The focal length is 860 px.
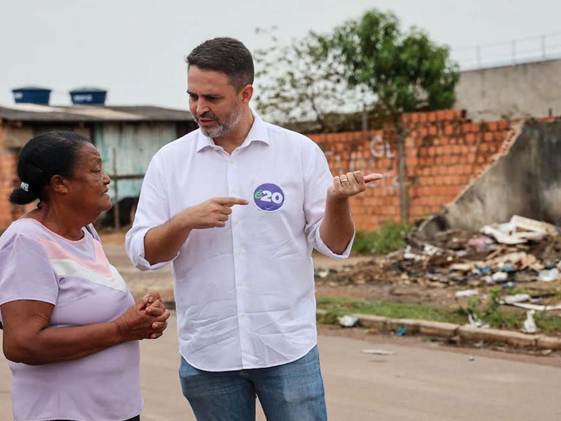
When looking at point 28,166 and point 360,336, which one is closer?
point 28,166

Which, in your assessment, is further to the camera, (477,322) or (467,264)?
(467,264)

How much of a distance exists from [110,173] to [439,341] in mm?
19136

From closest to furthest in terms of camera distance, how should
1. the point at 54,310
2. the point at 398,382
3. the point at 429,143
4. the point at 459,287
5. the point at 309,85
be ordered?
the point at 54,310 < the point at 398,382 < the point at 459,287 < the point at 429,143 < the point at 309,85

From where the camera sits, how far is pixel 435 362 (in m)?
7.57

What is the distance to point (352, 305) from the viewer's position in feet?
33.9

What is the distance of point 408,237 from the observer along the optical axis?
14022 millimetres

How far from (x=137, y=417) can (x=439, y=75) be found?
22530 millimetres

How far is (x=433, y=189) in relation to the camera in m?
15.6

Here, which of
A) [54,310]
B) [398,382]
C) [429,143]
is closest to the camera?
[54,310]

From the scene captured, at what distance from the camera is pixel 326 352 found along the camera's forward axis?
811 cm

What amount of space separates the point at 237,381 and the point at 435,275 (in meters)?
9.48

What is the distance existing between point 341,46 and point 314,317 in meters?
20.5

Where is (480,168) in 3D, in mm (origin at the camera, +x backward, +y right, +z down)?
(-14990, 3488, -740)

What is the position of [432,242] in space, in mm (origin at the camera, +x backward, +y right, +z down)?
(-13776, 2437, 512)

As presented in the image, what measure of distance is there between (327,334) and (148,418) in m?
3.62

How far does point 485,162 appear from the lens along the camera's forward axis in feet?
49.1

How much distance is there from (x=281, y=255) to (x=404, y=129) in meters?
13.3

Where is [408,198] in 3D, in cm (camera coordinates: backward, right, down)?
(-1609, 239, -22)

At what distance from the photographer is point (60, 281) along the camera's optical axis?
2727 millimetres

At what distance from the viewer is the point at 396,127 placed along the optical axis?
16.3 m

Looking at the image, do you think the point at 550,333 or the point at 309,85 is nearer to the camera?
the point at 550,333

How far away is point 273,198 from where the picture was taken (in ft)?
9.98
